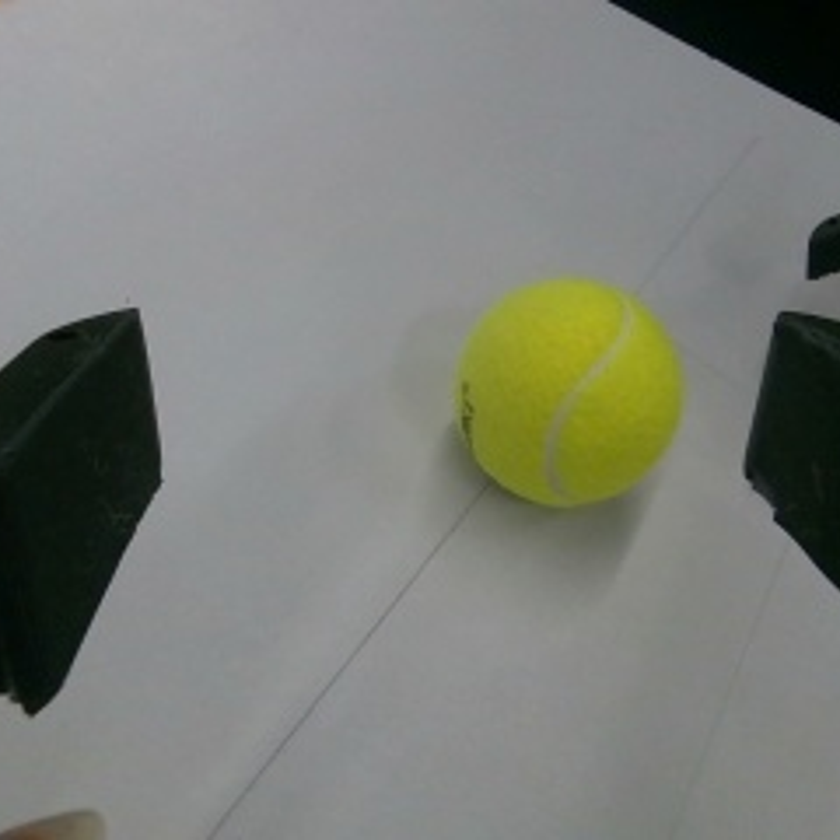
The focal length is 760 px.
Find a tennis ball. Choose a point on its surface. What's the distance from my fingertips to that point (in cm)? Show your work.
Where the fingertips would meet: at (439, 387), depth ≈ 10.8 cm
Tennis ball: at (568, 369), depth ≈ 19.8 cm
Ahead = object depth - fingertip depth = 19.8 - 10.8 = 9.0 cm
Right of the fingertips ≈ 3.8 cm
Down from the fingertips ≈ -0.9 cm
Distance = sqrt(ahead^2 + right^2 + down^2) = sqrt(9.0^2 + 3.8^2 + (-0.9)^2) = 9.8 cm
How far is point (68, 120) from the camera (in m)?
0.302
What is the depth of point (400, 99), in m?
0.359
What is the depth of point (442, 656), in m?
0.207
